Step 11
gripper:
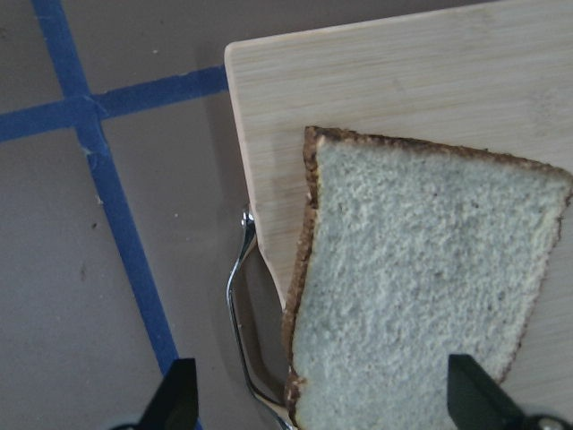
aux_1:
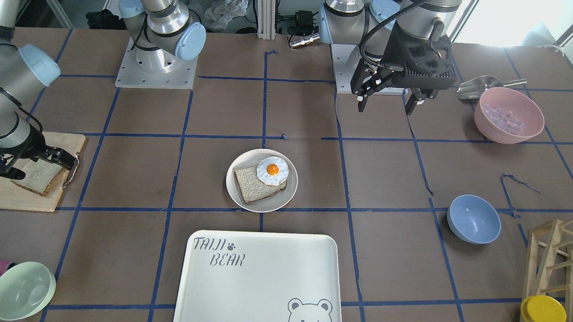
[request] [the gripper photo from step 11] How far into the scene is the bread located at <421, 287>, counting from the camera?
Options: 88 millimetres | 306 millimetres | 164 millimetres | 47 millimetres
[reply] 164 millimetres
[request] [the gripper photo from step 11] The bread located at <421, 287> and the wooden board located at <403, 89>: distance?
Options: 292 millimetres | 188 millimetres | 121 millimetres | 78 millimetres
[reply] 78 millimetres
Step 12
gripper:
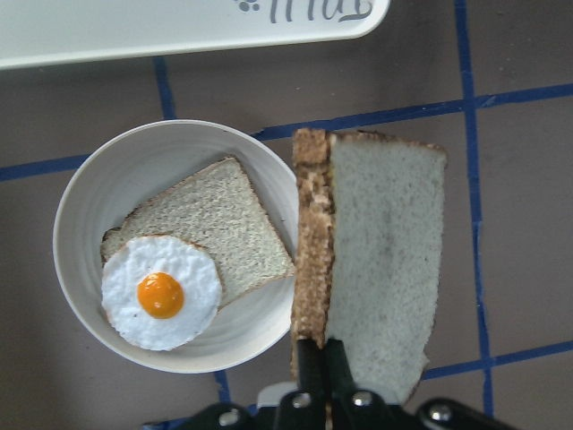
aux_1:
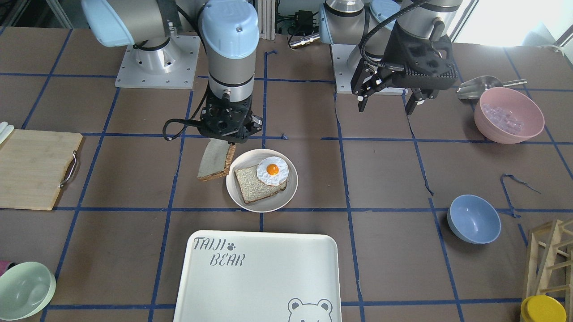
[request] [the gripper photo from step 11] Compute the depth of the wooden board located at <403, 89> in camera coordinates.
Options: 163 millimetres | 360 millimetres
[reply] 163 millimetres
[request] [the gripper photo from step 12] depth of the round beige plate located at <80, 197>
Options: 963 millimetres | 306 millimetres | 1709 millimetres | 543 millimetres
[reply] 306 millimetres
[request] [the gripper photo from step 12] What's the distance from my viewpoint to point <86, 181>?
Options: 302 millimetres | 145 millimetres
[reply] 302 millimetres
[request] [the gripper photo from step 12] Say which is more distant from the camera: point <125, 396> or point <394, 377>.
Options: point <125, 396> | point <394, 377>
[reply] point <125, 396>
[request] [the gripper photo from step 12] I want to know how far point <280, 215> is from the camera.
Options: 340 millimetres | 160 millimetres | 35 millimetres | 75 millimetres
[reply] 340 millimetres
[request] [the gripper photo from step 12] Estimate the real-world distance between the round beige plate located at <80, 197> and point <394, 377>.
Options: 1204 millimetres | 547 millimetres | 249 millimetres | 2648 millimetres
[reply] 249 millimetres
